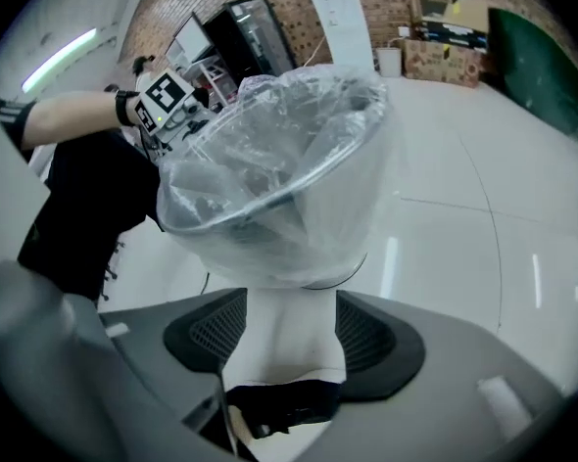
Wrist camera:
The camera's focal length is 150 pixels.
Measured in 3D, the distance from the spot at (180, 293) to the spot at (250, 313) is 0.336 metres.
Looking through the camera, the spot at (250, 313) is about 0.348 metres away.
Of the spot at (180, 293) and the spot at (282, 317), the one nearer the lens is the spot at (282, 317).
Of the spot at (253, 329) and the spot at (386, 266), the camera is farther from the spot at (253, 329).
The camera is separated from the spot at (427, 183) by 0.300 metres.
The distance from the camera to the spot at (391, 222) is 0.311 metres.
